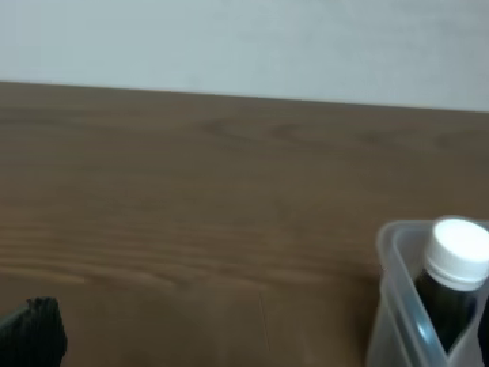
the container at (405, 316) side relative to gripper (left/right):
right
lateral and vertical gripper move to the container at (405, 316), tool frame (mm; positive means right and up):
[62, -71]
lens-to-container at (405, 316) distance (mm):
189
